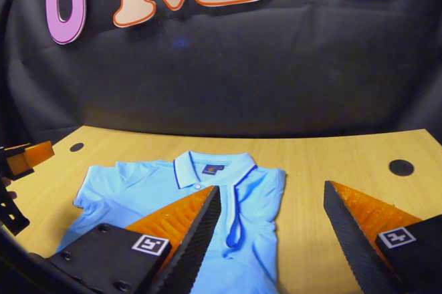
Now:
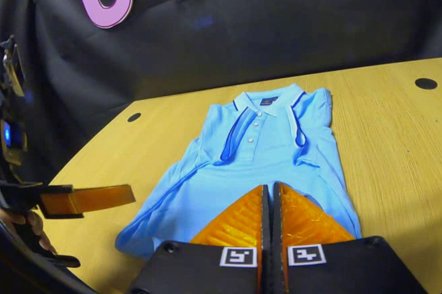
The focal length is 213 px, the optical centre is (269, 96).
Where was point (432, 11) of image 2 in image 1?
[426, 72]
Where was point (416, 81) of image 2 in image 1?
[391, 164]
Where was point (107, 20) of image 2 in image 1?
[62, 35]
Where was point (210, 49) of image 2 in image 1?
[157, 92]
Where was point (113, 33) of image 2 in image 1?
[66, 50]
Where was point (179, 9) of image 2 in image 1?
[130, 38]
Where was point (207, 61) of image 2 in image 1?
[154, 104]
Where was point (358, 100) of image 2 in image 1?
[315, 185]
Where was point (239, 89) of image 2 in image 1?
[186, 143]
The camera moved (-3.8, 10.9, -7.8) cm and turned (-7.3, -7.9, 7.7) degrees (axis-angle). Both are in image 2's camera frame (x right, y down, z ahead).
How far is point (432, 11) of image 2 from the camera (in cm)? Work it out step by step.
In image 1: (426, 72)
Lens distortion: too large to triangulate
Estimated depth ≈ 44.7 cm
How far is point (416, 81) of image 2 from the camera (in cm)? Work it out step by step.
In image 1: (391, 164)
Lens distortion: too large to triangulate
Estimated depth ≈ 41.5 cm
